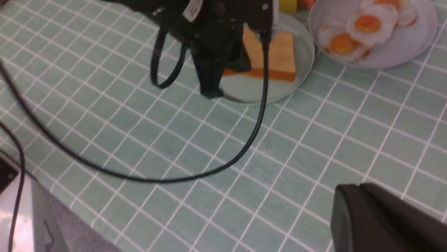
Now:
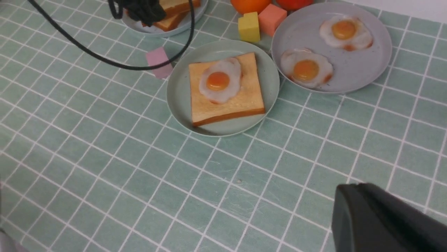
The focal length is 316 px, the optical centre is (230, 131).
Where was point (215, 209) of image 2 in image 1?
[238, 173]
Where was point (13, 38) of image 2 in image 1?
[54, 0]
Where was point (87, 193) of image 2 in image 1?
[116, 149]
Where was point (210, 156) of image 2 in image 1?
[237, 123]
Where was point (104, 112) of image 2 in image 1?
[137, 74]
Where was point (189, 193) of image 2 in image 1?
[214, 156]
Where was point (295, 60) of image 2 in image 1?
[333, 33]
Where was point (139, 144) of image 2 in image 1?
[168, 107]
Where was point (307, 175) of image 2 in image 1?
[334, 148]
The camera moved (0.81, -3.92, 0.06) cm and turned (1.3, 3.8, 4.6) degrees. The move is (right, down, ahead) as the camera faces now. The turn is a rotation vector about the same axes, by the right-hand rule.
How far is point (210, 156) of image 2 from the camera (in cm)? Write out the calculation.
Match in image 1: (237, 123)
Lens distortion: small
Corrected for the turn = (237, 123) rotated by (-1.3, -3.8, -4.6) degrees = (216, 130)
Shift in y = 130 − 156 = -26 px
Pixels from centre = 130 − 131 = -1 px
Depth = (focal length × move down − pixels from centre × move ahead) ÷ shift = (316 × (-3.92) − (-1) × 0.06) ÷ (-26) = (-1238.72 − (-0.06)) ÷ (-26) = -1238.66 ÷ (-26) = 47.6 cm
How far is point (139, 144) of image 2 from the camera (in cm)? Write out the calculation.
Match in image 1: (168, 107)
Lens distortion: small
Corrected for the turn = (168, 107) rotated by (-1.3, -3.8, -4.6) degrees = (145, 120)
Shift in y = 120 − 144 = -24 px
Pixels from centre = 120 − 131 = -11 px
Depth = (focal length × move down − pixels from centre × move ahead) ÷ shift = (316 × (-3.92) − (-11) × 0.06) ÷ (-24) = (-1238.72 − (-0.66)) ÷ (-24) = -1238.06 ÷ (-24) = 51.6 cm
